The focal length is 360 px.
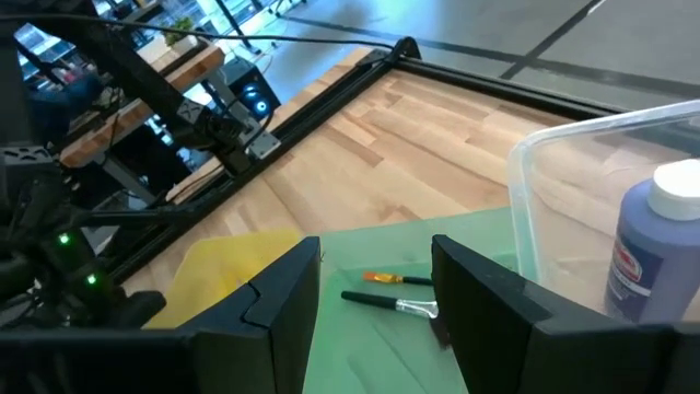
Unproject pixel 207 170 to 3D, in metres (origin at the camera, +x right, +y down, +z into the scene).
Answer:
(-0.308, -0.053, 0.772)

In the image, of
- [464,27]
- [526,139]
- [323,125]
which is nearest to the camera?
[526,139]

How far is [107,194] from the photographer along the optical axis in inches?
65.18

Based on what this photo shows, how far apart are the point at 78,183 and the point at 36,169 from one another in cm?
146.6

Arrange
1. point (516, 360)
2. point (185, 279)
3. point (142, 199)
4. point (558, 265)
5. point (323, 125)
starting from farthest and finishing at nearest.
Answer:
point (142, 199) > point (323, 125) > point (185, 279) > point (558, 265) > point (516, 360)

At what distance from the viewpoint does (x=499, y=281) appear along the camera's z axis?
0.076 meters

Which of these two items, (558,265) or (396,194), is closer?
(558,265)

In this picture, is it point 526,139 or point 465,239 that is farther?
point 465,239

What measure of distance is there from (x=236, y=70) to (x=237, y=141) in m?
1.989

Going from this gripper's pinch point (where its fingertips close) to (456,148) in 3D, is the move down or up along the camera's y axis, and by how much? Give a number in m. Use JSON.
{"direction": "up", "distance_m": 0.085}

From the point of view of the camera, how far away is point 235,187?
67.8 centimetres

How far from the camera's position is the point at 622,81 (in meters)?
1.569

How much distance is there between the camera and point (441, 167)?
499mm

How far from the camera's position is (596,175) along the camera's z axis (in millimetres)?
390

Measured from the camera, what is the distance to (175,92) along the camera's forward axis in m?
0.558

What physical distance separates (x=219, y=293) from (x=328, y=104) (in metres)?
0.410

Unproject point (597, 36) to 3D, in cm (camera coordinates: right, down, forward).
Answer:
(128.9, -81.8, 183.0)

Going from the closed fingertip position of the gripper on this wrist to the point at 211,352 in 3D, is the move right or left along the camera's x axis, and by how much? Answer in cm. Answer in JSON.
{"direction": "left", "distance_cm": 2.5}

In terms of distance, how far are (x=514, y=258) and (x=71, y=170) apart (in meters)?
1.801

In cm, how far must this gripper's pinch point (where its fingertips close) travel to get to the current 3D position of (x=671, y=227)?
18.8

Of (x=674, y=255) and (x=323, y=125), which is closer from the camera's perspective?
(x=674, y=255)

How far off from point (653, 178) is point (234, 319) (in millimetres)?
232

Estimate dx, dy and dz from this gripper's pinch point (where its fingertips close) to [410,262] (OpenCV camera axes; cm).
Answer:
(6.1, 6.1, 31.0)

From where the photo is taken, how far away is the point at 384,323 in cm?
38.2

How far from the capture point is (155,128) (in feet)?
5.969

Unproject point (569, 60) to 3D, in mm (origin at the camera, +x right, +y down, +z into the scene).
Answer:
(1122, -682, 1802)

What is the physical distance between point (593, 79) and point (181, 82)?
6.073ft
